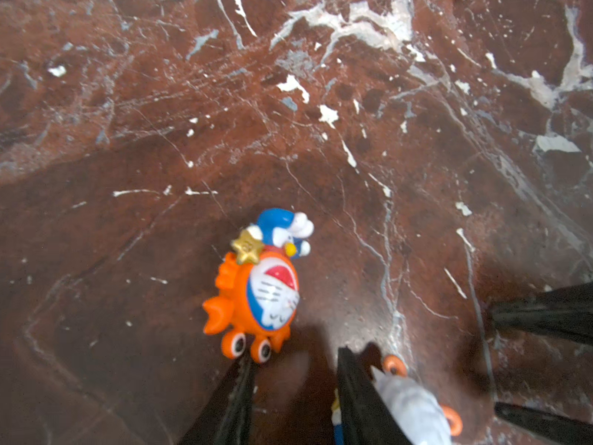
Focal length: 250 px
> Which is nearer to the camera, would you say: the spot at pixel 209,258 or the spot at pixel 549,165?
The spot at pixel 209,258
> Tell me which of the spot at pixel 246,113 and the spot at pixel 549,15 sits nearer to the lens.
The spot at pixel 246,113
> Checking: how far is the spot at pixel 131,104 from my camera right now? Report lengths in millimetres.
About 115 mm
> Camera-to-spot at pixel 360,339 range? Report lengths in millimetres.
About 108 mm
